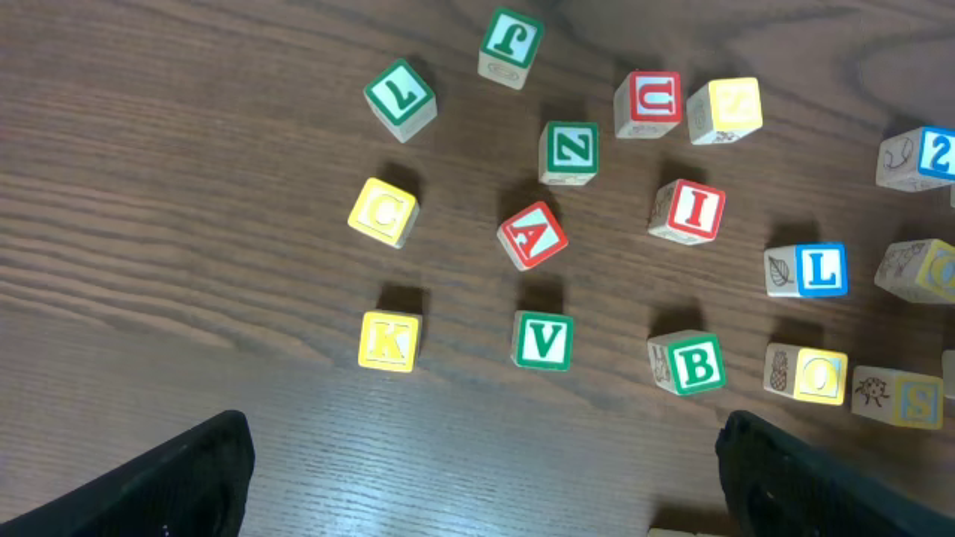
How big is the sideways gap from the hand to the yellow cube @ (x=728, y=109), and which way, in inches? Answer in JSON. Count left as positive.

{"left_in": -5.7}

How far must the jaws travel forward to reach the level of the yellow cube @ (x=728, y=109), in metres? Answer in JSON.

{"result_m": 0.222}

